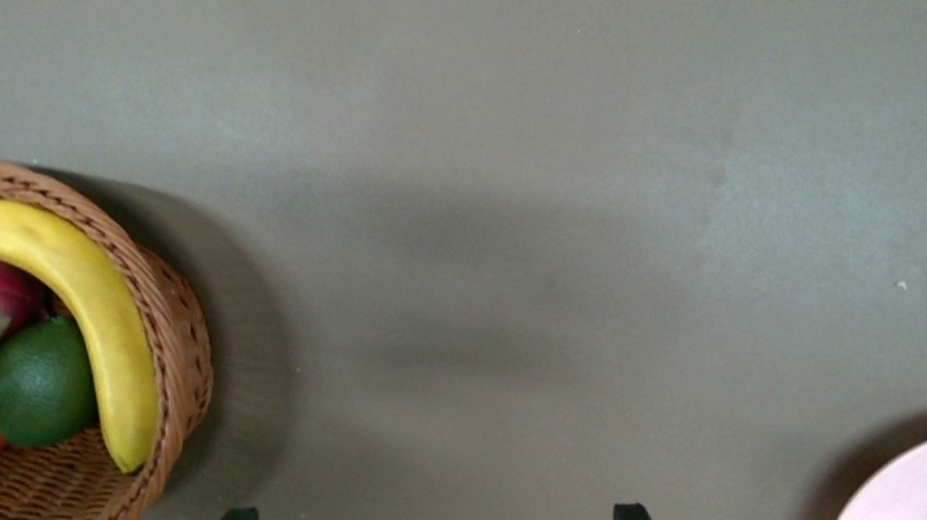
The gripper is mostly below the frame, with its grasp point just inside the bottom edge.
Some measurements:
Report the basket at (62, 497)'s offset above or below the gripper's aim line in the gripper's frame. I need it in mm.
Move 105 millimeters down.
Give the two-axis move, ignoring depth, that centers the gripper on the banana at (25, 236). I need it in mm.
Shift 253 millimeters left and 75 millimeters up.
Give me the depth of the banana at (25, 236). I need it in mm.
I'd estimate 349 millimeters.
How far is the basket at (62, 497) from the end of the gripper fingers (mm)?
The gap is 378 millimeters.
